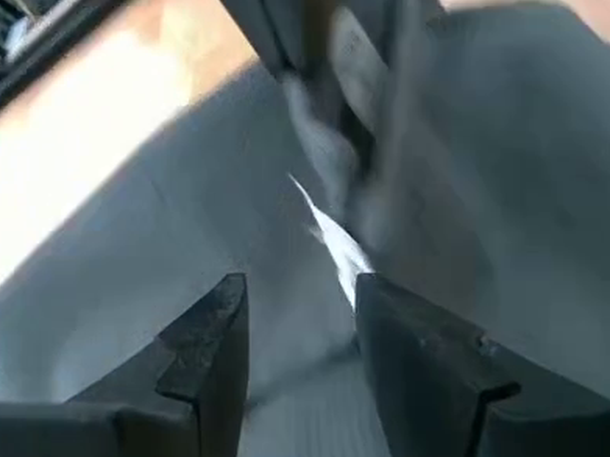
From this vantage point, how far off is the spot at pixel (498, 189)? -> About 6.9 inches from the camera.
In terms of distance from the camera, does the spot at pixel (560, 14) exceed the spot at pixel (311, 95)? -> yes
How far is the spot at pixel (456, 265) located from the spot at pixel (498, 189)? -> Close to 1.2 inches.
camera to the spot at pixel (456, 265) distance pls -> Looks like 6.7 inches.
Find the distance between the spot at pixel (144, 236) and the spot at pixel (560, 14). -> Straight line: 6.9 inches.
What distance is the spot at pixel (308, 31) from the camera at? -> That's 4.5 inches.
